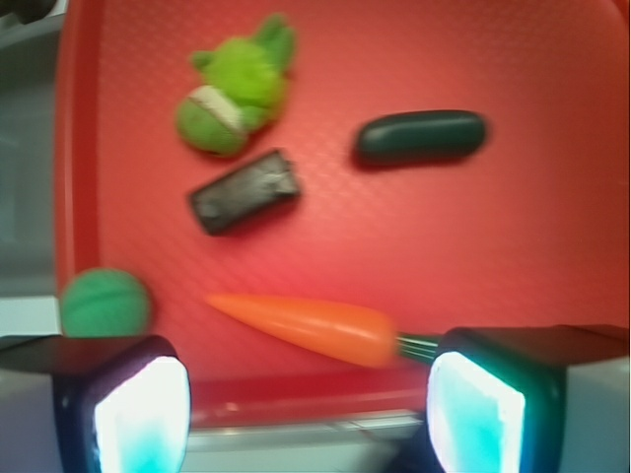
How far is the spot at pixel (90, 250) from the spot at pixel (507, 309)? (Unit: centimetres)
24.4

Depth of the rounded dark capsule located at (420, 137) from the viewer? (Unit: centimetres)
16.8

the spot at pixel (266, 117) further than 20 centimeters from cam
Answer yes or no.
no

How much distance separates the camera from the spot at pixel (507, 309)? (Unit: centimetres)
18.7

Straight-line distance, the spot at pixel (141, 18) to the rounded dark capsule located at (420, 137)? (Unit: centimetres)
18.4

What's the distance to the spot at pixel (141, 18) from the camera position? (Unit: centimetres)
19.1

